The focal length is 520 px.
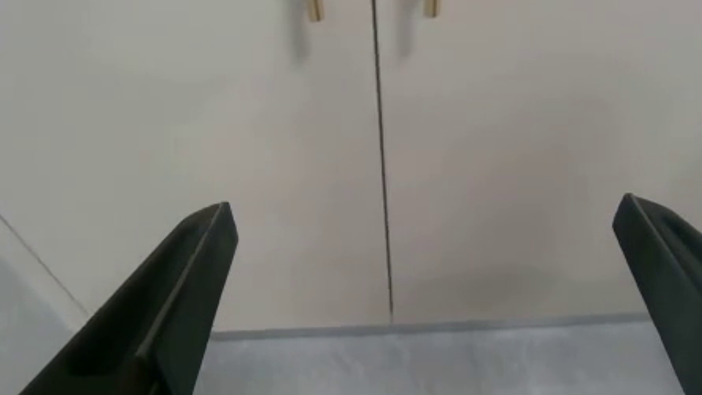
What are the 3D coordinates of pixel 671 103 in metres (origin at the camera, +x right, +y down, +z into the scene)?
(0.276, -0.081, 0.425)

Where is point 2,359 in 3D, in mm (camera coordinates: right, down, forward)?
(-378, 177, 567)

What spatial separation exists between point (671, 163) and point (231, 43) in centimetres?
41.0

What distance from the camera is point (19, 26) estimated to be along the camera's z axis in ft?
1.272

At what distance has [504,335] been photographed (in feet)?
2.456

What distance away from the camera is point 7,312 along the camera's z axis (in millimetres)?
577

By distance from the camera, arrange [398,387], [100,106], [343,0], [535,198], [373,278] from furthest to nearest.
[398,387]
[373,278]
[535,198]
[100,106]
[343,0]

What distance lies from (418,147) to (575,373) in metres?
0.464

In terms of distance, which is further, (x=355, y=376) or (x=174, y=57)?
(x=355, y=376)

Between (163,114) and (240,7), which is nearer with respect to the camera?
(240,7)

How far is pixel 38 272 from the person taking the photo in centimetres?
58.1

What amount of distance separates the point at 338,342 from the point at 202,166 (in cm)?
38.7

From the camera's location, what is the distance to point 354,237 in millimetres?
545

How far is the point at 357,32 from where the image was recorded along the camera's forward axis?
0.387 meters

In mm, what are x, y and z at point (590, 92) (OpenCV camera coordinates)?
(200, -88, 419)

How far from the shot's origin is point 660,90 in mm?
417

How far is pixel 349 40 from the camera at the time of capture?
391 mm

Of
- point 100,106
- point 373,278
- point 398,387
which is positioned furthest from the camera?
point 398,387

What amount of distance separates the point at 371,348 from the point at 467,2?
52.4cm

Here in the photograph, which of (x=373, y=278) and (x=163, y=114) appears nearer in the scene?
(x=163, y=114)

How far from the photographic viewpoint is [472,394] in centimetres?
68.7

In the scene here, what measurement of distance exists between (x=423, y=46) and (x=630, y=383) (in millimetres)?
592

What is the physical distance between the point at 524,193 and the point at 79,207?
0.435 m
